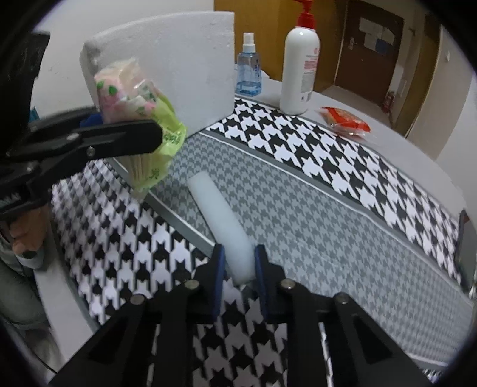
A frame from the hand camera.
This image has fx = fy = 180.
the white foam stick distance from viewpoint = 13.2 cm
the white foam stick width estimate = 2.2 cm
